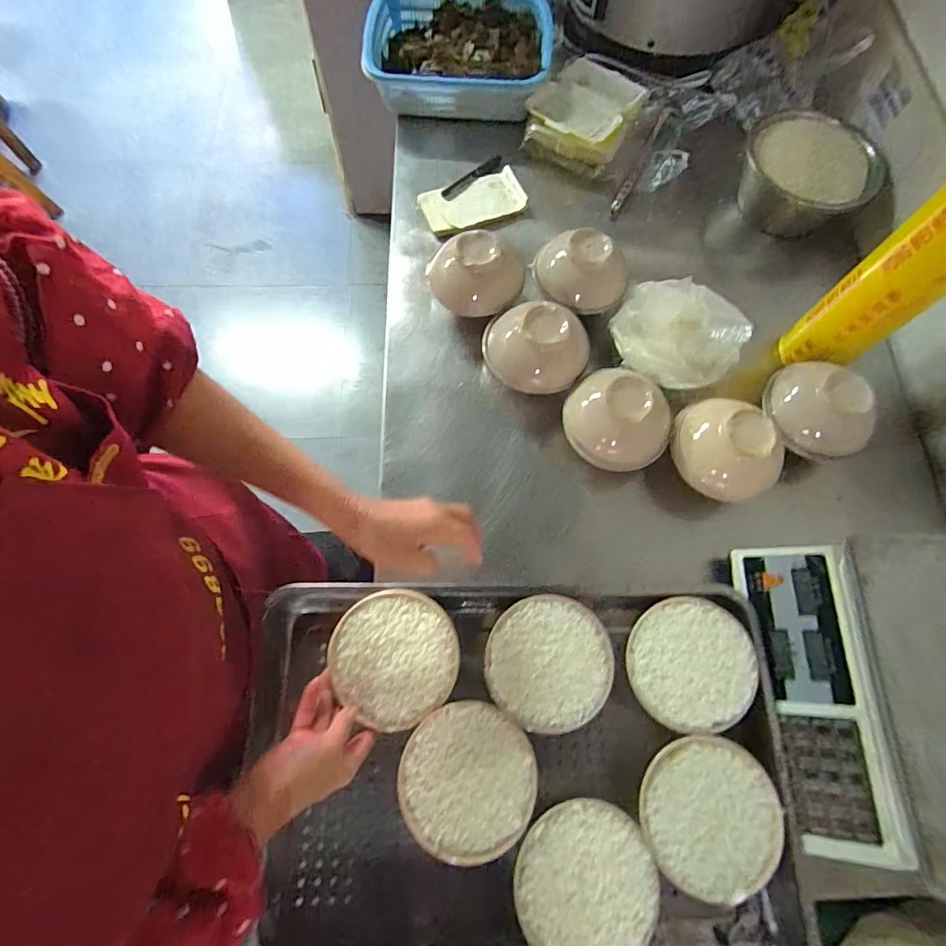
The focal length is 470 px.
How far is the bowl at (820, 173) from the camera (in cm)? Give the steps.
Edge pixels: (740, 174), (886, 174)
Physical size ≈ 24.3 cm
Size in pixels = 886 − 740 = 146 px
Distance = focal length × physical size ÷ size in pixels = 470 × 24.3 ÷ 146 = 78.2 cm
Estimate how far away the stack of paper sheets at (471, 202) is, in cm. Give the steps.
Edge pixels: (425, 219), (522, 187)
Physical size ≈ 17.7 cm
Size in pixels = √((522 − 425)² + (219 − 187)²) = 102 px
Distance = focal length × physical size ÷ size in pixels = 470 × 17.7 ÷ 102 = 81.6 cm
